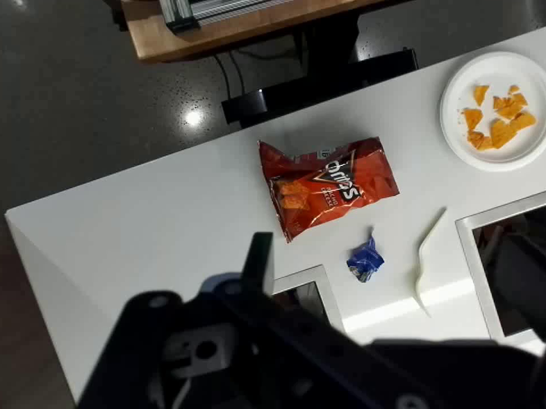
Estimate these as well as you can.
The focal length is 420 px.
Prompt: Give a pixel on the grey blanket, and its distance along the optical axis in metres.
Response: No grey blanket in this image

